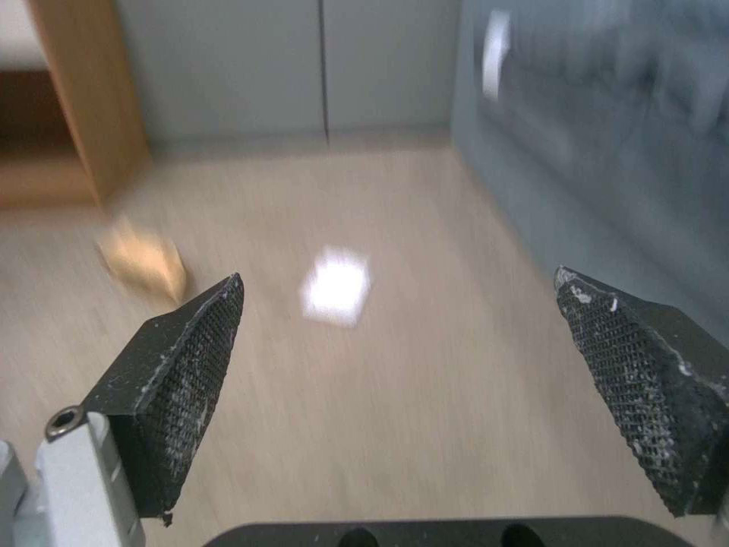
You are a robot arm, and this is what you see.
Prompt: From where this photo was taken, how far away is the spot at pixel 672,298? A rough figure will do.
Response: 0.28m

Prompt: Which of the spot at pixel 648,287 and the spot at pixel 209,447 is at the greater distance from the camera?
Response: The spot at pixel 209,447

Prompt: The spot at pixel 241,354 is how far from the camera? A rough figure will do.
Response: 0.43m

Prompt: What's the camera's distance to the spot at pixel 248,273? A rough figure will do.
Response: 0.53m

